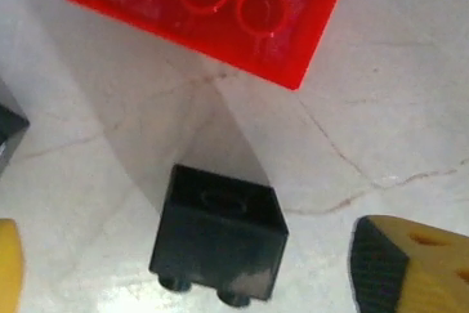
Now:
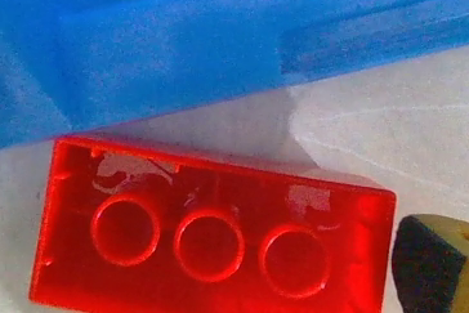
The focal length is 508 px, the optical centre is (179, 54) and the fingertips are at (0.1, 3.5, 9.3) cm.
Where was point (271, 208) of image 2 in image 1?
out of view
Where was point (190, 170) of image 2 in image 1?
out of view
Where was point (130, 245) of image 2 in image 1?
out of view
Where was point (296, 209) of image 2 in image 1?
out of view
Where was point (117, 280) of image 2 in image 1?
[129, 5]
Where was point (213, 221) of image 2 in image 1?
out of view
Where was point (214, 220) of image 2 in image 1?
out of view
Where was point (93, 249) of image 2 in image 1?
out of view
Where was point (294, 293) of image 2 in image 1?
[256, 31]
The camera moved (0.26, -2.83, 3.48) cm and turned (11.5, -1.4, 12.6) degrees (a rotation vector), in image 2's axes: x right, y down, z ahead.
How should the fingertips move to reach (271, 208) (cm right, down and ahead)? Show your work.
Same point in image 1: out of view, so can't triangulate
Estimated depth ≈ 9.7 cm
Right of the camera = (x - centre x) * depth / focal length = (271 - 179) * 9.7 / 508 = 1.8 cm
Down from the camera = (y - centre y) * depth / focal length = (208 - 54) * 9.7 / 508 = 2.9 cm
Offset = (right, down, depth) - fingertips = (1.8, 2.9, 9.7) - (0.1, 3.5, 9.3) = (1.7, -0.6, 0.4) cm
Between the fingers? maybe
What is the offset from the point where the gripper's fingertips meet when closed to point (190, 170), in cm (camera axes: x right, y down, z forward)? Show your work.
Same point in image 1: out of view, so can't triangulate
Estimated depth ≈ 10.1 cm
Right of the camera = (x - centre x) * depth / focal length = (190 - 179) * 10.1 / 508 = 0.2 cm
Down from the camera = (y - centre y) * depth / focal length = (170 - 54) * 10.1 / 508 = 2.3 cm
Offset = (right, down, depth) - fingertips = (0.2, 2.3, 10.1) - (0.1, 3.5, 9.3) = (0.1, -1.2, 0.8) cm
Between the fingers? maybe
